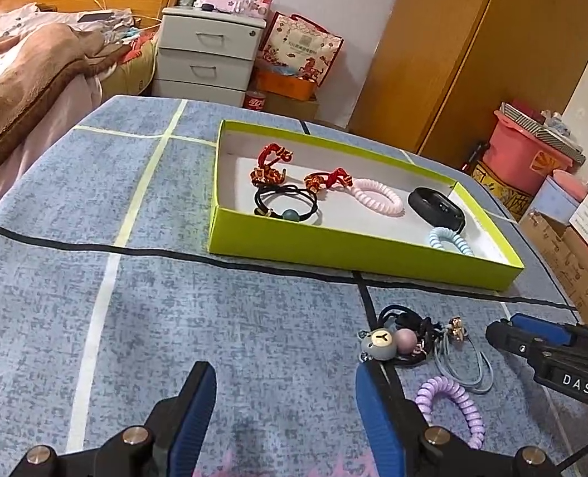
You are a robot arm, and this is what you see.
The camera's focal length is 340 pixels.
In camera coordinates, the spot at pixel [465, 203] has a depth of 14.1 in.
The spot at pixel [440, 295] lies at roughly 9.6 in from the camera.
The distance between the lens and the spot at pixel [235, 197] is 10.2 in.
